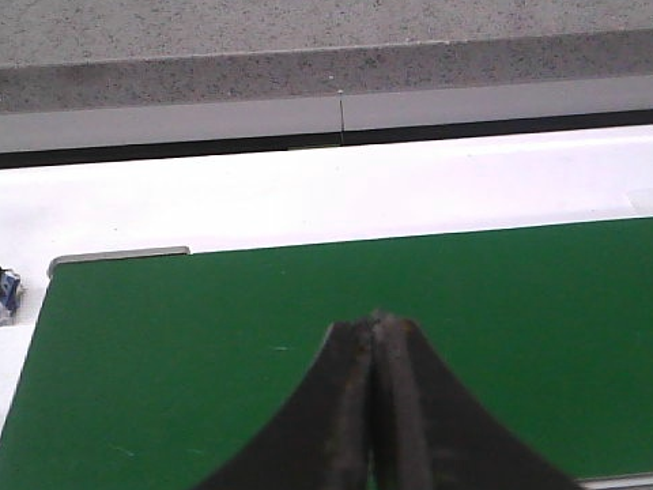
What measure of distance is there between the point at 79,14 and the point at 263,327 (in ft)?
1.057

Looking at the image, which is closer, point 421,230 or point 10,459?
point 10,459

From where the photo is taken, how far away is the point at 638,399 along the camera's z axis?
0.312m

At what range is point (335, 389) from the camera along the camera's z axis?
0.298 feet

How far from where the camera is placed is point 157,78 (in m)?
0.492

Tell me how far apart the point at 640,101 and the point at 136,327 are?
0.427 metres

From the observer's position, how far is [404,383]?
3.65 inches

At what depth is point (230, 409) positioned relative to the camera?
1.073 ft

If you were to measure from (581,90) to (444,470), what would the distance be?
1.677ft

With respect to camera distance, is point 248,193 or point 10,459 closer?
point 10,459

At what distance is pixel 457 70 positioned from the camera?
0.495 m

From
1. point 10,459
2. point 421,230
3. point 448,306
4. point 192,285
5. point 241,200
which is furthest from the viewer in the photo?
point 241,200

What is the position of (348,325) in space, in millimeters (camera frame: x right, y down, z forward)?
(4, 14, 115)

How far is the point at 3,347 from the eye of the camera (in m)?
0.440

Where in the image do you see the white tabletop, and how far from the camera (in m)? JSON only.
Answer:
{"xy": [476, 176], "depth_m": 0.517}

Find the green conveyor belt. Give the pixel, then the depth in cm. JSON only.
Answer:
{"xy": [476, 351], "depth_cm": 33.6}

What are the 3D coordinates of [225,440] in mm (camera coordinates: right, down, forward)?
(-46, 89, 316)

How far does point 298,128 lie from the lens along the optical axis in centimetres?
54.6

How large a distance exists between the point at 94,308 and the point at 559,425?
0.246 meters
